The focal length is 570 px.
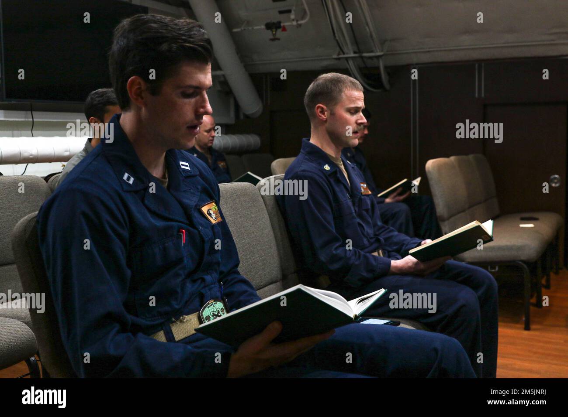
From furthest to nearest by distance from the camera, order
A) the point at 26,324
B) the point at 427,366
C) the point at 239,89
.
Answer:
1. the point at 239,89
2. the point at 26,324
3. the point at 427,366

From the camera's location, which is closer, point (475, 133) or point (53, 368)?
point (53, 368)

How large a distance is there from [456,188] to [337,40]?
241 centimetres

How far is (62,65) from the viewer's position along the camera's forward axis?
4504 millimetres

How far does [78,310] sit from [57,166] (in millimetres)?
3790

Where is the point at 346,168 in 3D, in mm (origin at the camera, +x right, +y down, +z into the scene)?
(277, -177, 2520)

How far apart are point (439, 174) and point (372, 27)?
2375mm

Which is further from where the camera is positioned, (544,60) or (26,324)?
(544,60)

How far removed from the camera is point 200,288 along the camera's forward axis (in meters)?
1.34

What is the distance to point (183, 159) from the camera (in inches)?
57.1

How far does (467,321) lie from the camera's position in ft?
6.99

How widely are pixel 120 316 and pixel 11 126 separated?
368 cm

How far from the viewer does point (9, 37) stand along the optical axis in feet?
13.4

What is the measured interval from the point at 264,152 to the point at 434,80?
2.12m

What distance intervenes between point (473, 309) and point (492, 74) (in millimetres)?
4116

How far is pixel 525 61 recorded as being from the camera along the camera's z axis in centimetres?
548

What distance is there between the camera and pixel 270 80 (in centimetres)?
668

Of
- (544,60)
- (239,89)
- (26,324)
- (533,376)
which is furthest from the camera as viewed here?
(239,89)

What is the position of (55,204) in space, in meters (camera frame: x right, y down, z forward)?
(-0.44, -0.01, 1.11)

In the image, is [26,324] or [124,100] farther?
[26,324]

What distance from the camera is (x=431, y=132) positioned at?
5.97 m

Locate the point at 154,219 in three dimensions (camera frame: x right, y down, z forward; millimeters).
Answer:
(-286, 24, 1261)

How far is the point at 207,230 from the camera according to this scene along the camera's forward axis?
4.55 feet
